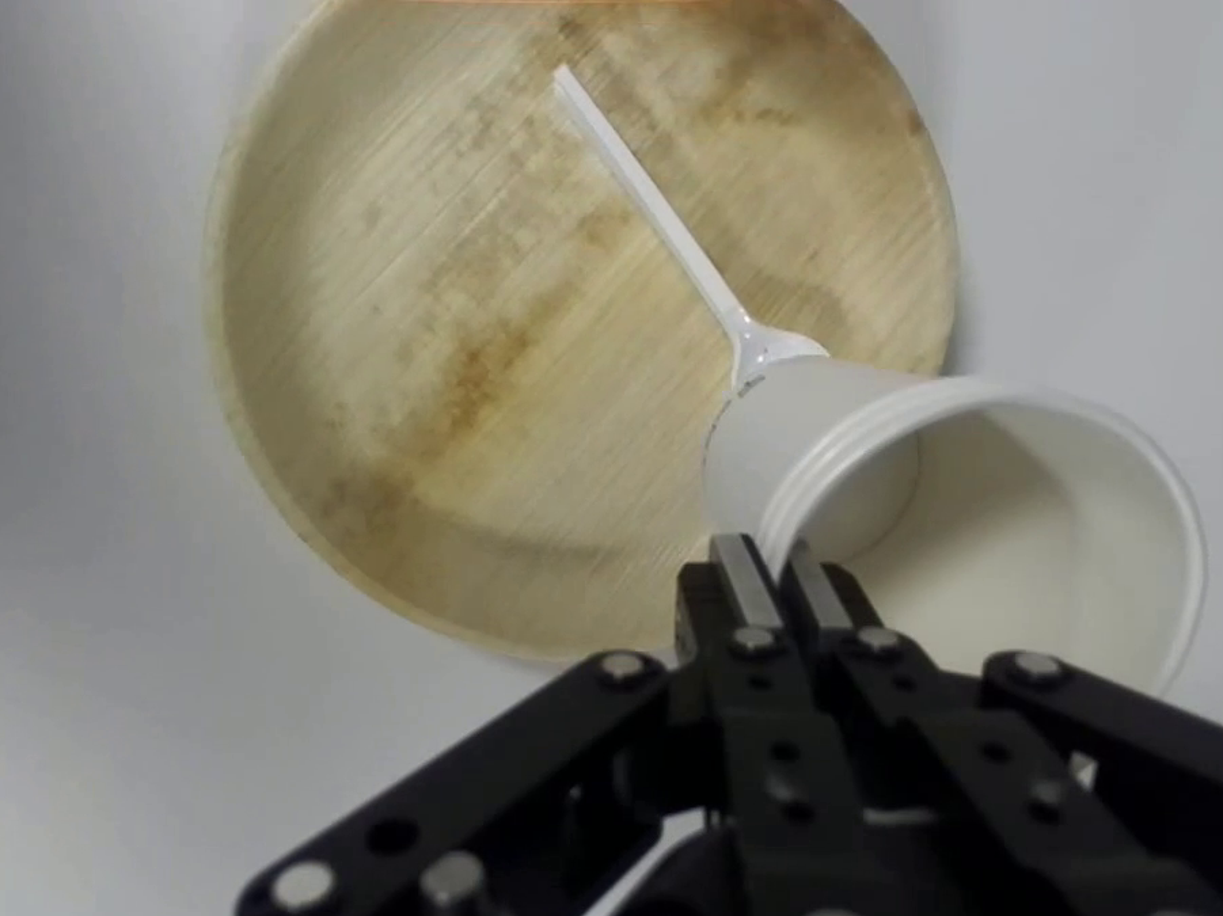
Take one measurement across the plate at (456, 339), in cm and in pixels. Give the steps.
True size: about 25.0 cm
Edge pixels: (209, 330), (952, 330)
Apparent size = 952 - 209 = 743 px
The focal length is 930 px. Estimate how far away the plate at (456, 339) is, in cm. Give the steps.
Distance = focal length * true size / apparent size = 930 * 25.0 / 743 = 31.3 cm
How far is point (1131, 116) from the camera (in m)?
0.345
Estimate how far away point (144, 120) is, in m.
0.333
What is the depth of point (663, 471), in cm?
35.8
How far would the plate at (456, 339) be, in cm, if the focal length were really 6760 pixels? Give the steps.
Distance = focal length * true size / apparent size = 6760 * 25.0 / 743 = 227.5 cm
